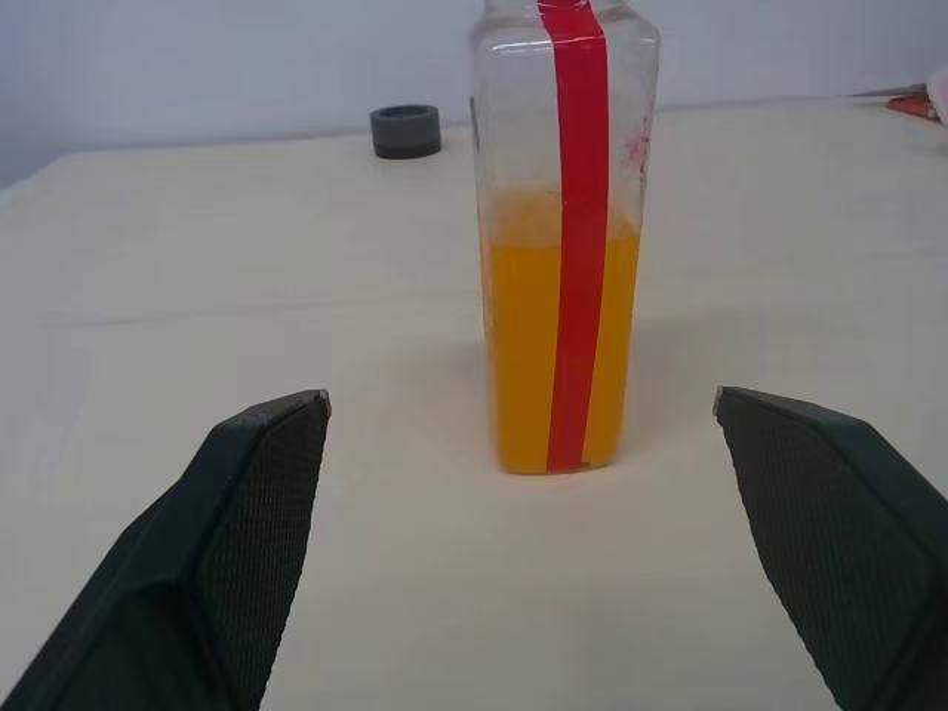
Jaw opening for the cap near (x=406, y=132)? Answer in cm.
6.3 cm
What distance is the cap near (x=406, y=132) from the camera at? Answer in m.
0.547 m
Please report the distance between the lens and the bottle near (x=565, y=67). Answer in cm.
14.2 cm
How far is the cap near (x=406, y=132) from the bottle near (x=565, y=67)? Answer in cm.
43.6 cm
